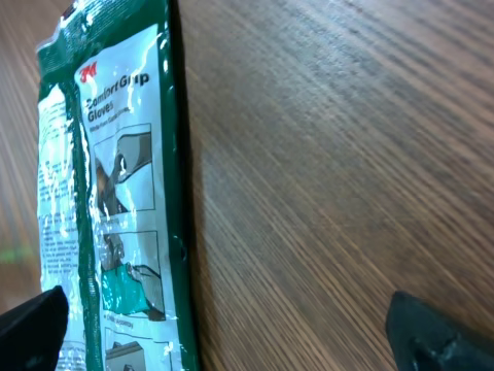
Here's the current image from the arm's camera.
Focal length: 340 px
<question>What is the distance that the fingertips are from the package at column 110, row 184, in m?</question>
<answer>roughly 0.097 m</answer>
